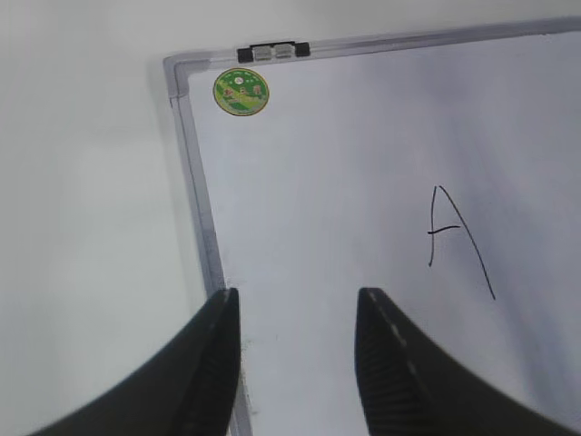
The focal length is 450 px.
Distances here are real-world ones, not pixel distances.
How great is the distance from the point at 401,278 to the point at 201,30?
1.081ft

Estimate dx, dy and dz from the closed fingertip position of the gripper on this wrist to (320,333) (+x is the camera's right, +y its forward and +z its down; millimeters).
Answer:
(23, 258, 75)

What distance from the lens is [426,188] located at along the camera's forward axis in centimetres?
44.4

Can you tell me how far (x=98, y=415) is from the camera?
0.065 meters

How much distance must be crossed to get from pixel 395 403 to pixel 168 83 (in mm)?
421

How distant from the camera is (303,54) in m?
0.487

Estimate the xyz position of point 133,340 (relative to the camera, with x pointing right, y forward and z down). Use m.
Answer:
(-0.125, 0.358, 0.109)

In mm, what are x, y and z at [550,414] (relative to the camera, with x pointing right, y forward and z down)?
(220, 380, 179)

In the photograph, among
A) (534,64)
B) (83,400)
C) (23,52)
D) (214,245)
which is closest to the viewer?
(83,400)

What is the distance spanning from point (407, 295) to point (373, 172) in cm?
12.3

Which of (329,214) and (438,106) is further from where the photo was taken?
(438,106)

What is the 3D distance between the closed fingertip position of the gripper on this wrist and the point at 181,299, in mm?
275

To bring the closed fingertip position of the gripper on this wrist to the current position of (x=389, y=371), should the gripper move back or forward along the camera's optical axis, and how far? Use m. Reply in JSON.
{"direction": "back", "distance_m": 0.032}

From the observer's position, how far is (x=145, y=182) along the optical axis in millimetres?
409

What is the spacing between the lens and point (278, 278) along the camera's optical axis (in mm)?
391

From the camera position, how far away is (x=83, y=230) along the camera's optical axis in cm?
38.5

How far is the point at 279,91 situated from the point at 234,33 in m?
0.086

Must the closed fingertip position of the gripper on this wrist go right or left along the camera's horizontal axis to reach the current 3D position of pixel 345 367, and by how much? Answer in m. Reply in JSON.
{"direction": "right", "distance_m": 0.043}

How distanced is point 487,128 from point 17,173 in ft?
1.518

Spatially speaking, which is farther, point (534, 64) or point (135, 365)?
point (534, 64)

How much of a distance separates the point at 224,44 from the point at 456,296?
0.343 metres

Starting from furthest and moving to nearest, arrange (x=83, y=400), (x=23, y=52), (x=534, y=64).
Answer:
1. (x=534, y=64)
2. (x=23, y=52)
3. (x=83, y=400)

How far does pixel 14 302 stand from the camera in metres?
0.357

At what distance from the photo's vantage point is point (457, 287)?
410 mm

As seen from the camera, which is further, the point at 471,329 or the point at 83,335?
the point at 471,329

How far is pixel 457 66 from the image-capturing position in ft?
1.673

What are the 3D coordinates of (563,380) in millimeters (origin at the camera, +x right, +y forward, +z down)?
(238, 392, 154)
